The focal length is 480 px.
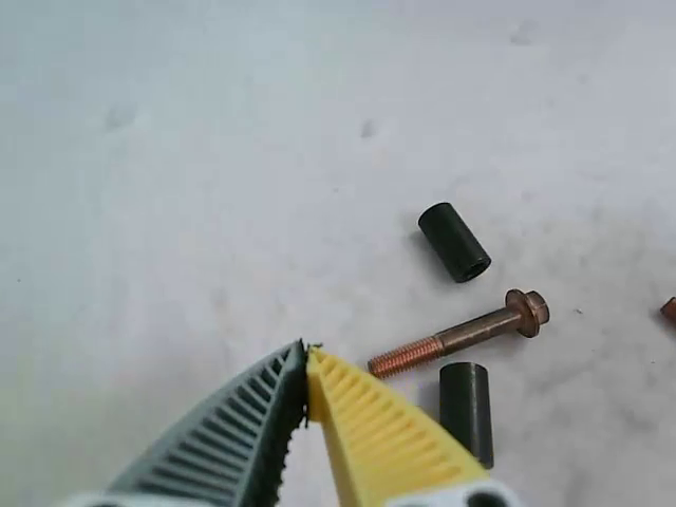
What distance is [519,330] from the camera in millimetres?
197

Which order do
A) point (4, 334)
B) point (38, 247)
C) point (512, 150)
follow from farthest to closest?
point (512, 150)
point (38, 247)
point (4, 334)

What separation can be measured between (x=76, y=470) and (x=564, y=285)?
0.21 meters

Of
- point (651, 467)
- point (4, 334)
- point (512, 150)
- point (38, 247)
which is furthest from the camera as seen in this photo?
point (512, 150)

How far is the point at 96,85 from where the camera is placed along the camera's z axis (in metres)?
0.29

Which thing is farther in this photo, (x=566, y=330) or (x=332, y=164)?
(x=332, y=164)

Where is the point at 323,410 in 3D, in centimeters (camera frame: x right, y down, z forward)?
(-0.3, 3.5, 10.9)

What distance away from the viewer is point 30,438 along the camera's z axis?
0.17 m

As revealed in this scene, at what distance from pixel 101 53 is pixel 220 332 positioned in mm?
217

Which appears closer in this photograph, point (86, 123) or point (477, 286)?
point (477, 286)

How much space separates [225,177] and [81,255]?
0.08 meters

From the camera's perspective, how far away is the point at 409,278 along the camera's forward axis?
0.21 meters

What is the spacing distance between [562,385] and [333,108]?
187 millimetres

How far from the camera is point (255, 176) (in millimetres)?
247

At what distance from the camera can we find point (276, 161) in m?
0.25

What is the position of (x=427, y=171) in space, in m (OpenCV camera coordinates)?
(0.046, -0.044, 0.250)

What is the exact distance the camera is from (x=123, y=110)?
274mm

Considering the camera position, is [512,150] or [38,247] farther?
[512,150]

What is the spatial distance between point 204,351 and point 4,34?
0.28m

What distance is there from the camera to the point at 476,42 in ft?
1.03

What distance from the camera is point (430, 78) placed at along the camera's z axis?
293 mm

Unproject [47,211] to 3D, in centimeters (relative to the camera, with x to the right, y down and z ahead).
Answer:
(-14.2, -2.1, 23.2)

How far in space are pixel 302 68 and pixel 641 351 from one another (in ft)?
0.78
